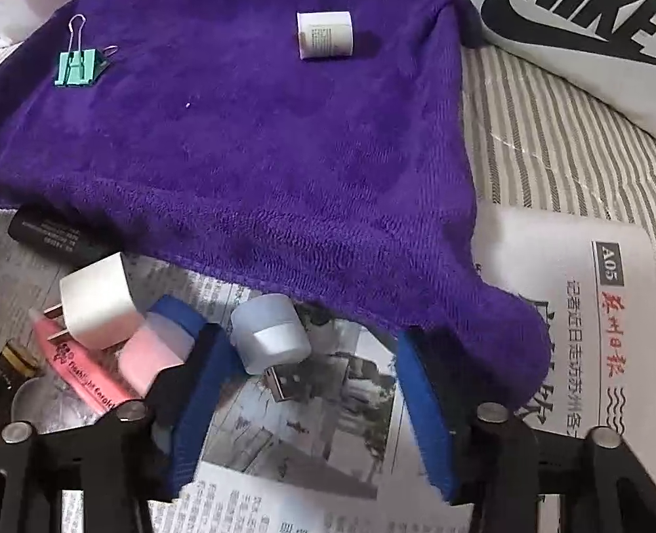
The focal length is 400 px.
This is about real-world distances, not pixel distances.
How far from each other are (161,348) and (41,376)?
0.230 ft

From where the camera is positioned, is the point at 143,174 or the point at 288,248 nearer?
the point at 288,248

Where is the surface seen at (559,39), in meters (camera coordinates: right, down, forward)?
(0.142, -0.132, 0.184)

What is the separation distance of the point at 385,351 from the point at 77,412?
122mm

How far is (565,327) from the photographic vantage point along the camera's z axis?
13.6 centimetres

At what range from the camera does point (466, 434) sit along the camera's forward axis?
7.3 cm

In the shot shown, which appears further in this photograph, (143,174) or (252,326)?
(143,174)

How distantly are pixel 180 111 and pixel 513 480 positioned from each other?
222mm

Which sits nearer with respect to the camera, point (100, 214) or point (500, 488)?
point (500, 488)

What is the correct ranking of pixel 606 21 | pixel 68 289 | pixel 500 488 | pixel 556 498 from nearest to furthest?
pixel 500 488
pixel 556 498
pixel 68 289
pixel 606 21

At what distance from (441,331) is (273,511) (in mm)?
80

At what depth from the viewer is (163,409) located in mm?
78

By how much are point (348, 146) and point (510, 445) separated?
5.91 inches

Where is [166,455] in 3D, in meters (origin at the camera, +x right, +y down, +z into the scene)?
(-0.031, 0.038, 0.069)

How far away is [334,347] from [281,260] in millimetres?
37

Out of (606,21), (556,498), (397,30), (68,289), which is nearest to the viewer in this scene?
(556,498)

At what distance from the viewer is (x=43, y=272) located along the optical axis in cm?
16.2

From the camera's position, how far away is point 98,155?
0.190m

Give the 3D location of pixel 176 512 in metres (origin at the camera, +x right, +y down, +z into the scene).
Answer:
(-0.051, 0.086, 0.113)

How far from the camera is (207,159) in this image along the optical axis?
184 mm

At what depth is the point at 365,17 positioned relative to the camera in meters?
0.226

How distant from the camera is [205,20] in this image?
0.249m

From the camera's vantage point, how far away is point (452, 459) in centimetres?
7.0
